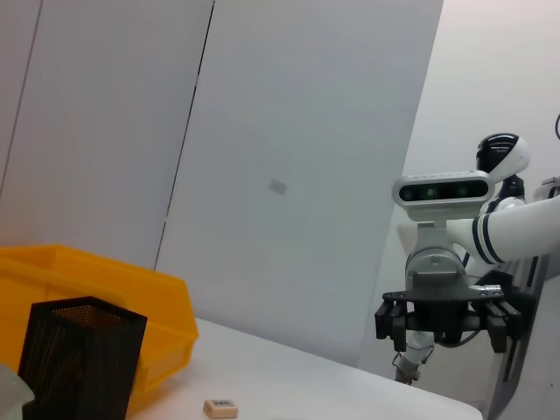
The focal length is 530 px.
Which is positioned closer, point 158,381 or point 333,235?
point 158,381

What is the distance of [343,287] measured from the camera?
3.042ft

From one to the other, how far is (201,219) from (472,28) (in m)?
1.989

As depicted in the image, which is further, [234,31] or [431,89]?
[431,89]

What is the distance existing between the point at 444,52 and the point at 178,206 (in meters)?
1.913

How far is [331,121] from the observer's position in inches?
36.96

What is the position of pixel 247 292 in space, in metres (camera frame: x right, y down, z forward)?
(-0.049, 0.146, 0.966)

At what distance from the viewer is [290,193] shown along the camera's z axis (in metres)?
0.952

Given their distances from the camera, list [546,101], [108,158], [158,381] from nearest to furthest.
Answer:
[158,381] < [108,158] < [546,101]

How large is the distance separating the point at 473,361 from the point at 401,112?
179.5 cm

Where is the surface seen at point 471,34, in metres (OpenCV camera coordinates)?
(0.899, -0.814, 2.456)

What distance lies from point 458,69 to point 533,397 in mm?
1485

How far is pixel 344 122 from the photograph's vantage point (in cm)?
93.3

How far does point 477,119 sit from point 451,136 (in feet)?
0.428

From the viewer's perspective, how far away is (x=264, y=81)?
96.8 centimetres

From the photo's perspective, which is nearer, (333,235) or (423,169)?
(333,235)

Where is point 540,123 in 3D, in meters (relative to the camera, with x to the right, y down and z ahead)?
(1.182, -0.395, 2.392)

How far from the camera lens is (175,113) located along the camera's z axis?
952mm

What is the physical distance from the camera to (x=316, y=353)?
3.071ft

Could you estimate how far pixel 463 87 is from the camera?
2.462 meters

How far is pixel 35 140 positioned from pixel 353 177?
510 millimetres

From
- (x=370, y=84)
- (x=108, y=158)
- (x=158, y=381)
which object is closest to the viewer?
(x=158, y=381)

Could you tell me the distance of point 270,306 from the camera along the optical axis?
0.956 meters
